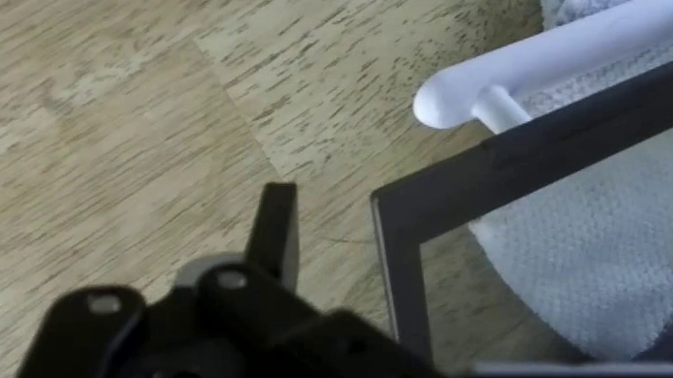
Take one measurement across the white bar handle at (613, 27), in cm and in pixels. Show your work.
True size: about 2.1 cm
Edge pixels: (607, 9), (625, 58)
Size in the image = sqrt((625 - 607)^2 + (58 - 9)^2) = 52 px
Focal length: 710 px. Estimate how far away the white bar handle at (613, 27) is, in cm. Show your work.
Depth = focal length * true size / size in the image = 710 * 2.1 / 52 = 28.7 cm
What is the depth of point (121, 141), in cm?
22.7
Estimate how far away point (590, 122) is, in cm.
23.3
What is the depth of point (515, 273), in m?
0.28
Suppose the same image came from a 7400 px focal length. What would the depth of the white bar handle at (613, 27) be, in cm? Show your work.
Depth = focal length * true size / size in the image = 7400 * 2.1 / 52 = 298.8 cm
